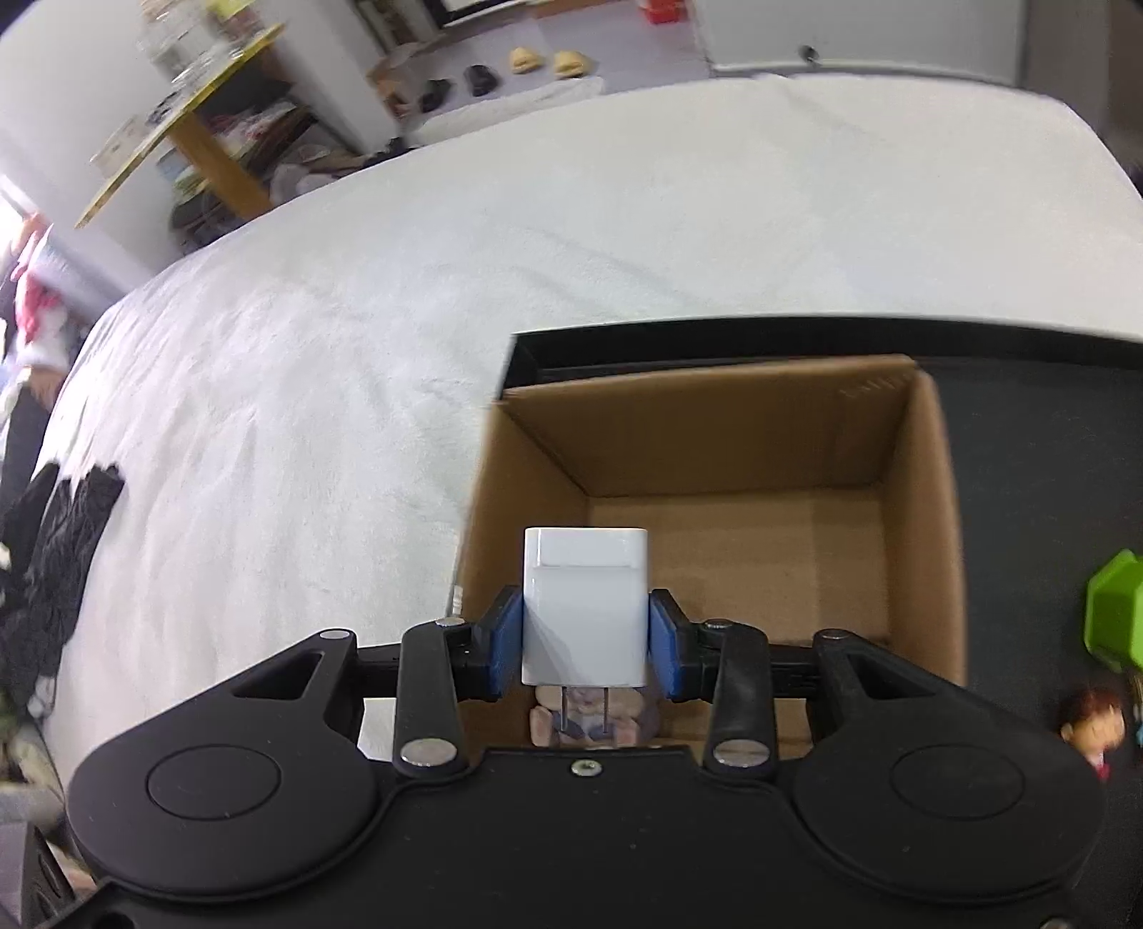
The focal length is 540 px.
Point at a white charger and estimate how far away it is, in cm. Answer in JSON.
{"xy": [585, 579], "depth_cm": 12.6}
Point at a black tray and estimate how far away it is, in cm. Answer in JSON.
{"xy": [1041, 408], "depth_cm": 20.0}
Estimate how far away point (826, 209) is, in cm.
30.2
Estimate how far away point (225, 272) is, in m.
0.580
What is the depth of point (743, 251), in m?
0.308
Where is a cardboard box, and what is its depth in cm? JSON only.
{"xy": [791, 494], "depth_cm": 22.2}
